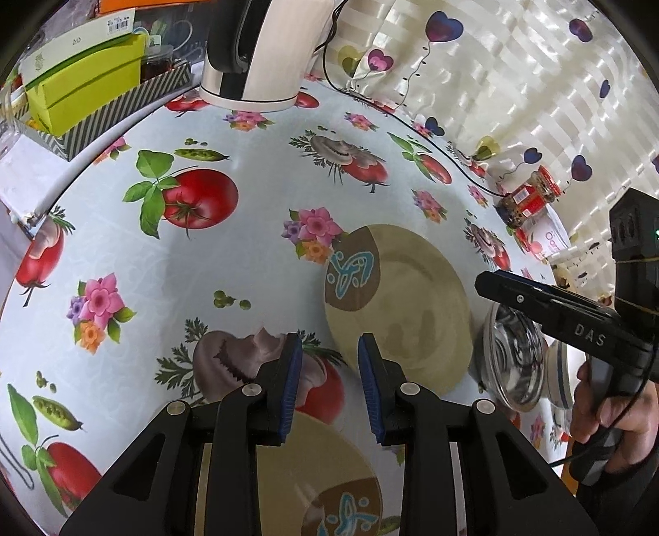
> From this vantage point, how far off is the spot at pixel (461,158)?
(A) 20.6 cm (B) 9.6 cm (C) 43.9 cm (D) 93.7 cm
(C) 43.9 cm
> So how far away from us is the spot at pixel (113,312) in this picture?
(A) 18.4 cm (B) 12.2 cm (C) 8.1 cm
(B) 12.2 cm
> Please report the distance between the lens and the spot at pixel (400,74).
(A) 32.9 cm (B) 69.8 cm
(A) 32.9 cm
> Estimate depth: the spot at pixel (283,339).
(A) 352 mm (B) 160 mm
(B) 160 mm
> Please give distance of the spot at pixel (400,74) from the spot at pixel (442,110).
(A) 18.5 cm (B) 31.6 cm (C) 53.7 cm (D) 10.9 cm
(D) 10.9 cm
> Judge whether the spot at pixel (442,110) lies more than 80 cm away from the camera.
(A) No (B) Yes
(A) No
